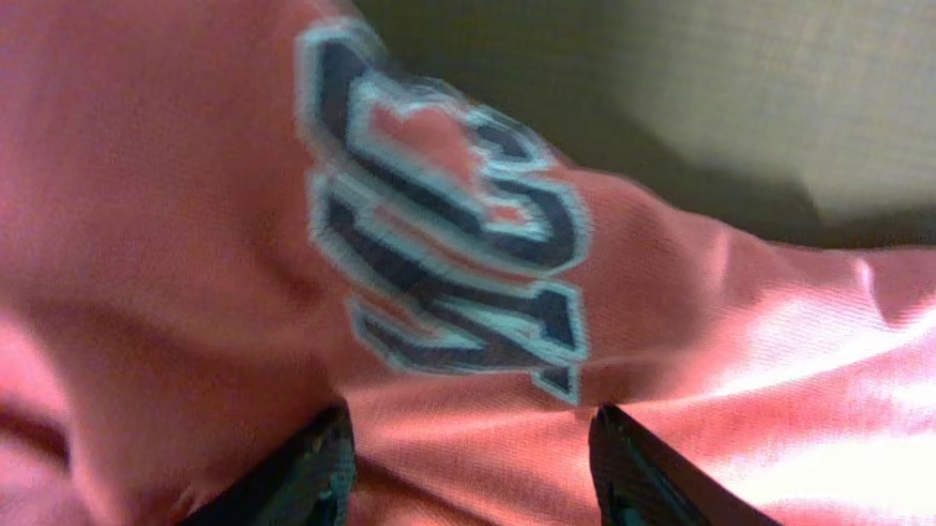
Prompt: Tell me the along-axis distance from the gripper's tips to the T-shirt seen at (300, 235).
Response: around 0.7 centimeters

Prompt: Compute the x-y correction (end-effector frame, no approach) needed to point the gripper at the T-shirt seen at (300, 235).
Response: left 2.9 centimeters, up 4.0 centimeters

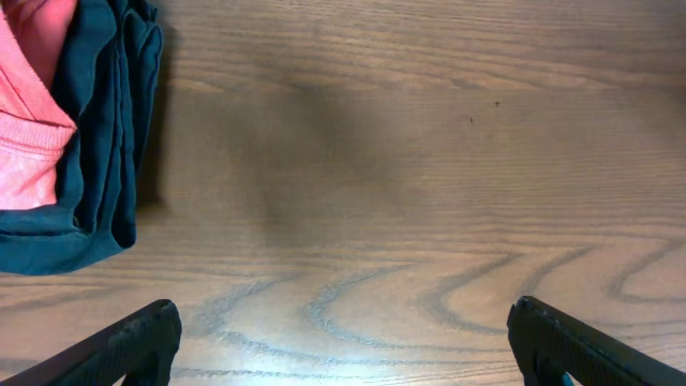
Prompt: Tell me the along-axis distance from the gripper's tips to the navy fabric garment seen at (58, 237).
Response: around 11.2 centimeters

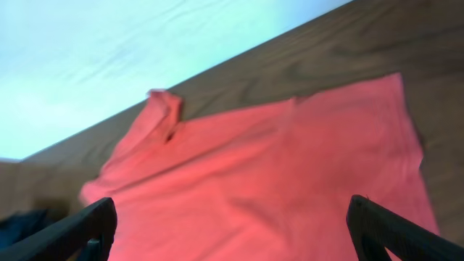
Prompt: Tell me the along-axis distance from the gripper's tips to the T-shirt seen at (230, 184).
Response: around 25.5 centimeters

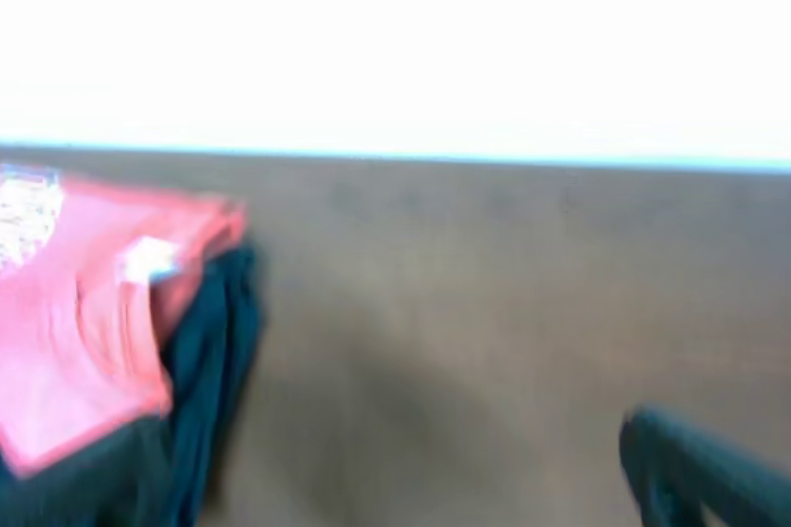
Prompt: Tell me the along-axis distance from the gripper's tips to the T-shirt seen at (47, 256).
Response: around 21.9 centimeters

